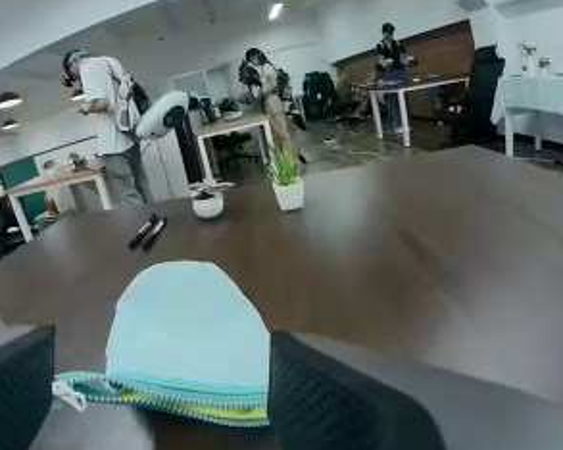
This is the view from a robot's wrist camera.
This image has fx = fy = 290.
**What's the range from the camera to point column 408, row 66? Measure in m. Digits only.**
3.77

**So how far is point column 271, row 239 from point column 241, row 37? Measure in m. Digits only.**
5.57

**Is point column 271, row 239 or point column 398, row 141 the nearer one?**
point column 271, row 239

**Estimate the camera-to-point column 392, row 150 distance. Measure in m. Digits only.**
3.57

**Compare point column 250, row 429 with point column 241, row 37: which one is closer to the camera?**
point column 250, row 429

